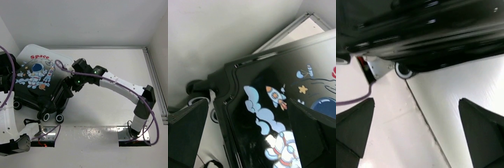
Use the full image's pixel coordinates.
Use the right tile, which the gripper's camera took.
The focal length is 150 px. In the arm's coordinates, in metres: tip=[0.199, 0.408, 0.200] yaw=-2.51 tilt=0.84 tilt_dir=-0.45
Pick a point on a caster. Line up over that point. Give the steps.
Caster: at (402, 70)
Going straight down, the gripper lands at: (460, 76)
Error right in the picture ≈ -0.129 m
Error up in the picture ≈ 0.014 m
Picture right, in the arm's axes = (cos(yaw), sin(yaw)) = (cos(-2.51), sin(-2.51)) = (-0.807, -0.590)
Picture up, in the arm's axes = (-sin(yaw), cos(yaw)) = (0.590, -0.807)
Move = error right × picture right + error up × picture up = -0.129 × (-0.807, -0.590) + 0.014 × (0.590, -0.807) = (0.112, 0.065) m
Goal = tip + move = (0.199, 0.408) + (0.112, 0.065) = (0.311, 0.473) m
Length of the move = √(0.112² + 0.065²) = 0.129 m
Already lined up (within 0.02 m)? 0.129 ≥ 0.02, so no
